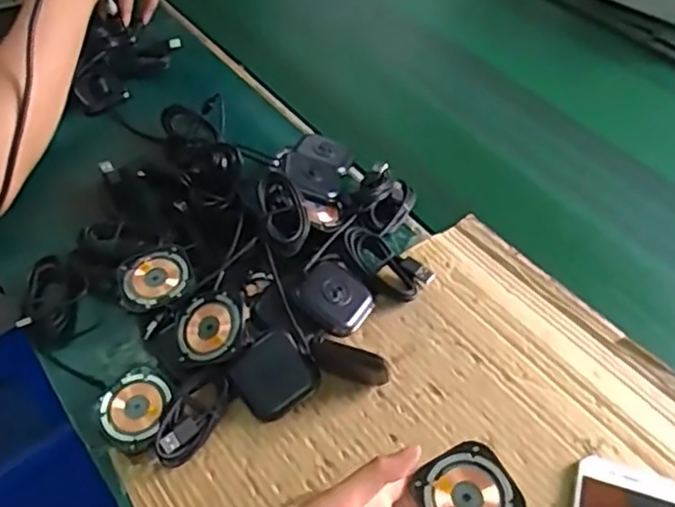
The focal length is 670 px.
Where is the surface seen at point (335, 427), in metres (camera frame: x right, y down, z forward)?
(-0.002, 0.128, 0.497)

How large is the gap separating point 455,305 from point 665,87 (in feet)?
1.491

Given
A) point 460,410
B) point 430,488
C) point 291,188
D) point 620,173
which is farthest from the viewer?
point 620,173

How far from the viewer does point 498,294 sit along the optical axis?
1.896 feet

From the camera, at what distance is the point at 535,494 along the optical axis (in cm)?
46.5

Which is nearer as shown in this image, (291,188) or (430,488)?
(430,488)

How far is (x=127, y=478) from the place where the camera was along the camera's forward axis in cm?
47.3

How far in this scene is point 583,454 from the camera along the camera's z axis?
48.4 cm

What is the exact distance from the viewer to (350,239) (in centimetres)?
57.3

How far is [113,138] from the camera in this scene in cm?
74.0

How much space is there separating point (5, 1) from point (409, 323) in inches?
27.54

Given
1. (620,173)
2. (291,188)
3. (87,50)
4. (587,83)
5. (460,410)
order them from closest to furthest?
(460,410), (291,188), (620,173), (87,50), (587,83)

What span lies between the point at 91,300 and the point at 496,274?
1.144ft

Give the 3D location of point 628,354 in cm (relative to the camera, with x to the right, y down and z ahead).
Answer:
(22.7, 7.9, 54.2)

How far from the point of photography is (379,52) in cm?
89.6

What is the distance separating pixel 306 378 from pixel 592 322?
241 millimetres

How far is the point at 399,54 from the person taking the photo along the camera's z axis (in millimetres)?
901

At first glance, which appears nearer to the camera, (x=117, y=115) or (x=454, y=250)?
(x=454, y=250)

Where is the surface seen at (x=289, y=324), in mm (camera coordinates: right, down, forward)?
(-38, 55, 518)

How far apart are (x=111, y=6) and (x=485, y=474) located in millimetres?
683

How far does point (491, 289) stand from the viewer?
0.582m

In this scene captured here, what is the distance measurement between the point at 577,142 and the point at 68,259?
51.8 centimetres
